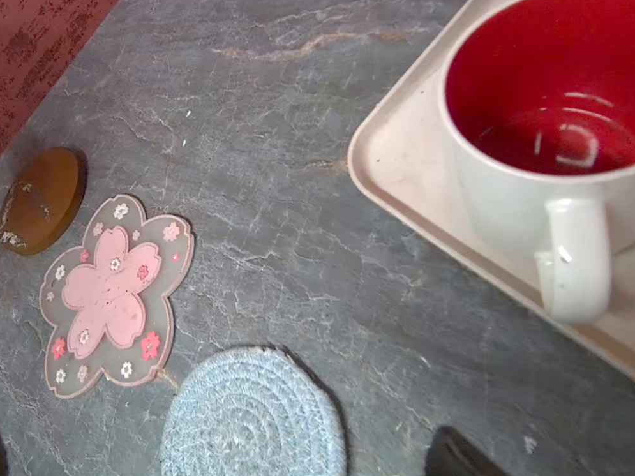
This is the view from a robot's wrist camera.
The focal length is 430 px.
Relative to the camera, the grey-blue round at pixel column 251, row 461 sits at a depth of 23 centimeters.
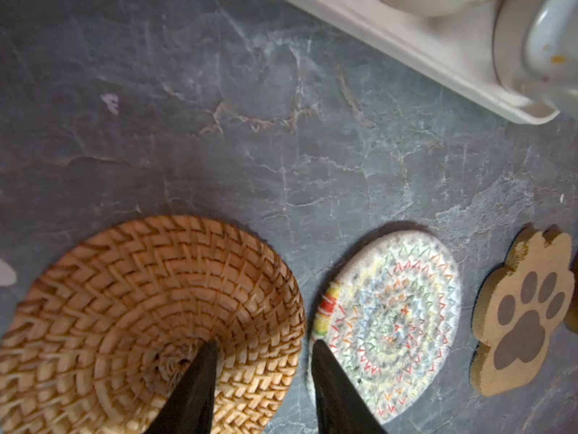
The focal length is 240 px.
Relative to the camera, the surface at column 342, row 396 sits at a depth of 7 centimeters.
